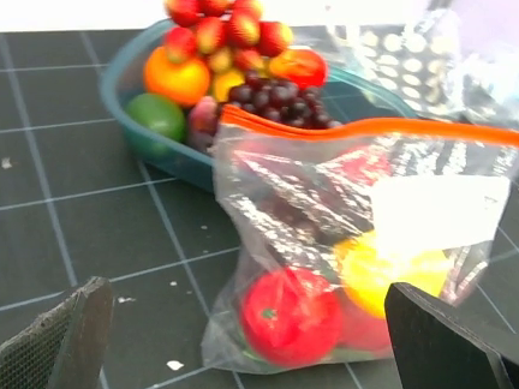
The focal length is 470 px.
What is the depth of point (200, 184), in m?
0.506
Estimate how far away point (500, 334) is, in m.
0.097
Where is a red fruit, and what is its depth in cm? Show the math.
Location: (182, 6)
Edges: (166, 9), (198, 9)
Size in the image = 198 − 166 = 32 px
Physical size ≈ 3.5 cm
Distance = focal length × physical size ÷ size in the image = 470 × 3.5 ÷ 32 = 51.4 cm
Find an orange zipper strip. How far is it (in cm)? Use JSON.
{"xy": [232, 115], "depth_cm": 27.5}
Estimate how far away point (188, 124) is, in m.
0.523
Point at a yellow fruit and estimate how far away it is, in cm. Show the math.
Location: (367, 274)
Edges: (343, 287), (436, 250)
Size in the image = √((436 − 343)² + (287 − 250)²) = 100 px
Physical size ≈ 7.2 cm
Distance = focal length × physical size ÷ size in the image = 470 × 7.2 ÷ 100 = 33.8 cm
